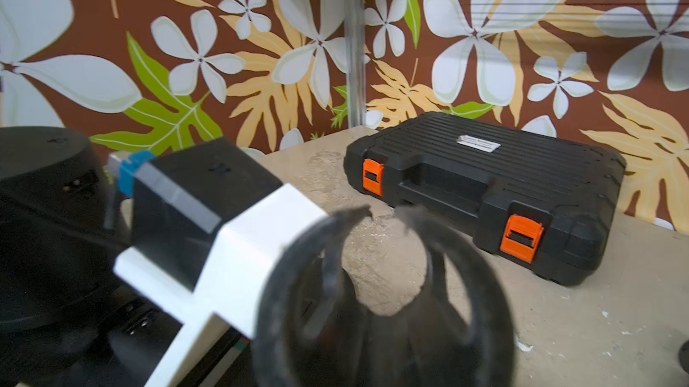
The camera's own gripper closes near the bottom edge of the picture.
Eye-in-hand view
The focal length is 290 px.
TCP to the black tool case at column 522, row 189 along tool axis (cm): 26.0
sideways move to the black tool case (cm; positive means right): 17.1
